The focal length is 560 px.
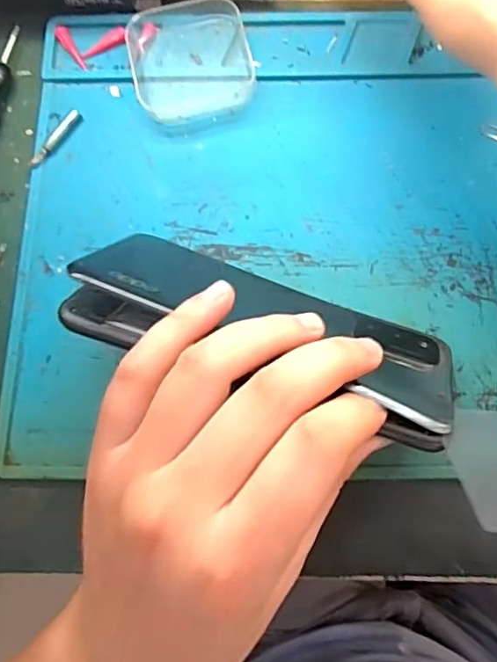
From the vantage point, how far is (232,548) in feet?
0.54

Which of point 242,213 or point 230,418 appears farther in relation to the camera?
point 242,213

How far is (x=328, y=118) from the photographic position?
29.0cm

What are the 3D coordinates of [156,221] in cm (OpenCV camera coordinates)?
(-4.7, -5.8, 29.1)

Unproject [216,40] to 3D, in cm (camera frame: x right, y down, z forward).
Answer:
(-1.7, -16.4, 30.0)

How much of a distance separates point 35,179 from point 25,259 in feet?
0.14

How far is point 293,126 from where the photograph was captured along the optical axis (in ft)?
0.96

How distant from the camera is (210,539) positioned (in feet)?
0.55

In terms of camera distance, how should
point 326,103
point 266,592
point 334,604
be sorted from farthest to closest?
1. point 334,604
2. point 326,103
3. point 266,592

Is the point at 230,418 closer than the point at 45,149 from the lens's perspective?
Yes

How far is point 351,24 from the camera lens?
0.29 m

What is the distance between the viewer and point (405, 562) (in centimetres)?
26.1

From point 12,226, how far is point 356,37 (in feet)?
0.70

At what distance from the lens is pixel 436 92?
0.28m

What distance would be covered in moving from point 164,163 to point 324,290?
108 millimetres

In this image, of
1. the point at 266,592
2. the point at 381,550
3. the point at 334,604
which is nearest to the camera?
the point at 266,592

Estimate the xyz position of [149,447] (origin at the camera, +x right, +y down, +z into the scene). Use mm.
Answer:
(-30, 35, 185)

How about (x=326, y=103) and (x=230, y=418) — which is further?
(x=326, y=103)

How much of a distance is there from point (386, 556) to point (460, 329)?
110mm

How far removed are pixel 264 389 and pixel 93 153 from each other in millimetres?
188

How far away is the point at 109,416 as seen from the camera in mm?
196

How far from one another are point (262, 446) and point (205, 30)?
241 mm

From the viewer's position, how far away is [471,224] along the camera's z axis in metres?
0.27
